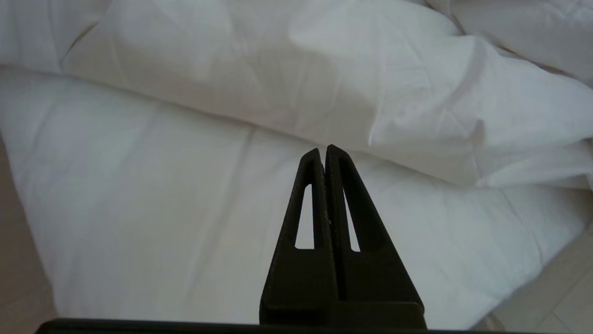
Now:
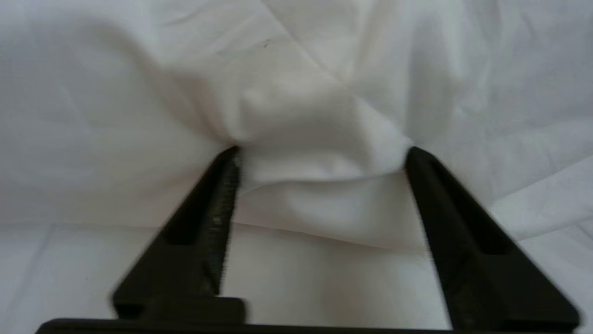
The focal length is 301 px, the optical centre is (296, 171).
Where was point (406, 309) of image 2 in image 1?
[430, 210]
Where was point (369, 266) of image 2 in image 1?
[418, 190]
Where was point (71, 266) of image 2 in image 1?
[276, 157]
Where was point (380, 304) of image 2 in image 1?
[420, 206]
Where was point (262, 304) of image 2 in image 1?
[371, 194]
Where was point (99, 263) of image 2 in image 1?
[291, 159]
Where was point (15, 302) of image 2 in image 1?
[250, 166]
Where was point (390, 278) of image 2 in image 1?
[426, 197]
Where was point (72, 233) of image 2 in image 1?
[274, 141]
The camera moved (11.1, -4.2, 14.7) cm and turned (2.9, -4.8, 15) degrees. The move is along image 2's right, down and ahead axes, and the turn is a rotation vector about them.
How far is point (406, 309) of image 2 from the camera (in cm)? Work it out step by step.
Same point in image 1: (430, 210)
Lens distortion: small
Corrected for the turn = (430, 210) rotated by (-2.9, 4.8, -15) degrees = (470, 186)
Shift in y = 186 - 309 = -123 px
Pixels from centre = 186 - 171 = 15 px
Depth = (focal length * move down - pixels from centre * move ahead) / shift = (301 * (-4.2) - 15 * 14.7) / (-123) = (-1264.2 - 220.5) / (-123) = -1484.7 / (-123) = 12.1 cm
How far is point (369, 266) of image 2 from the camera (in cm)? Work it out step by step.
Same point in image 1: (418, 190)
Lens distortion: small
Corrected for the turn = (418, 190) rotated by (-2.9, 4.8, -15) degrees = (451, 169)
Shift in y = 169 - 266 = -97 px
Pixels from centre = 169 - 171 = -2 px
Depth = (focal length * move down - pixels from centre * move ahead) / shift = (301 * (-4.2) - (-2) * 14.7) / (-97) = (-1264.2 - (-29.4)) / (-97) = -1234.8 / (-97) = 12.7 cm
